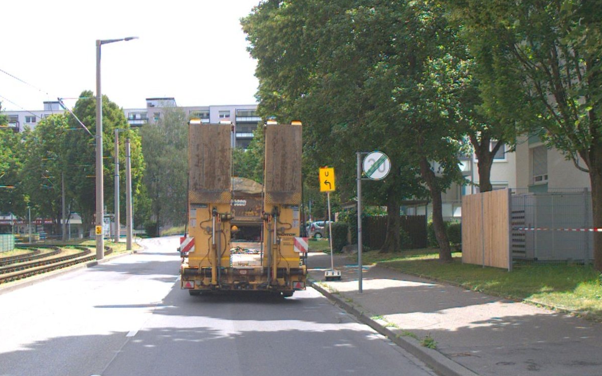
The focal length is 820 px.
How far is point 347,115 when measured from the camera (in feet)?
83.8

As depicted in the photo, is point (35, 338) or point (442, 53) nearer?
point (35, 338)

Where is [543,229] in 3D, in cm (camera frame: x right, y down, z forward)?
(618, 101, 2131)

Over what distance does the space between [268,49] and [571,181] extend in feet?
41.3

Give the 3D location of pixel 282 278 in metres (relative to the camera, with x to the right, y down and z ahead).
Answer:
(-0.37, 1.71, 16.16)

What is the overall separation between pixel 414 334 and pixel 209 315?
4.53 metres

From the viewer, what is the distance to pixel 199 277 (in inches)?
625

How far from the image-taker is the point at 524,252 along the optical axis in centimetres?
2235

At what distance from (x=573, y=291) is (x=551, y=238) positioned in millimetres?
5800

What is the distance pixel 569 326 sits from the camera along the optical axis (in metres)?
11.3

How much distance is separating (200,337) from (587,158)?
1069 cm

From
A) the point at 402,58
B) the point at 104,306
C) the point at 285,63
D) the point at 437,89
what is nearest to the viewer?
the point at 104,306

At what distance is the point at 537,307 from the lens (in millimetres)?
13777

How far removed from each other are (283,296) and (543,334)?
8093mm

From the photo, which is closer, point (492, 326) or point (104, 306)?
point (492, 326)

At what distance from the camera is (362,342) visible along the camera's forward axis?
11.0 meters

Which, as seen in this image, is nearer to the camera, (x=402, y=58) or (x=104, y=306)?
(x=104, y=306)

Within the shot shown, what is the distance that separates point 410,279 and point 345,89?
6366 mm

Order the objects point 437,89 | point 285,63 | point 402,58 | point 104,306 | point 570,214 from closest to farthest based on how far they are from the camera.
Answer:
point 104,306 < point 570,214 < point 437,89 < point 402,58 < point 285,63

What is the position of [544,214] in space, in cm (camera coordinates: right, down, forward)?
(617, 64, 2127)

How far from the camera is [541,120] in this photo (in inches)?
701

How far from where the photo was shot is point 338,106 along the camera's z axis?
2487 cm

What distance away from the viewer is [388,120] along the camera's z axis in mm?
26495
